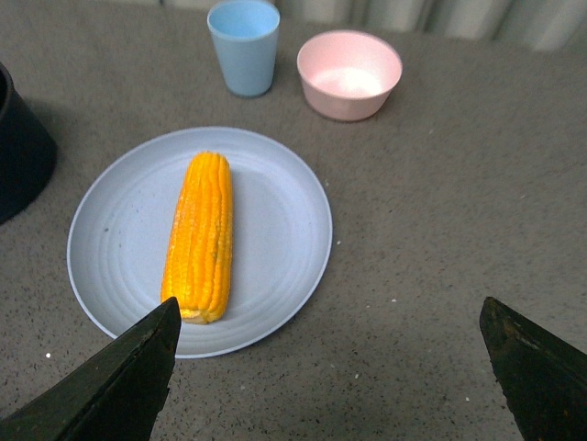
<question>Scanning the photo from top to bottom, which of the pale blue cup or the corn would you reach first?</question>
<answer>the pale blue cup</answer>
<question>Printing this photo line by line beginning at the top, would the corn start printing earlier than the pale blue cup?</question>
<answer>no</answer>
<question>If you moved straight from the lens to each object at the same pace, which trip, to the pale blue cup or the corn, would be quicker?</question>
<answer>the corn</answer>
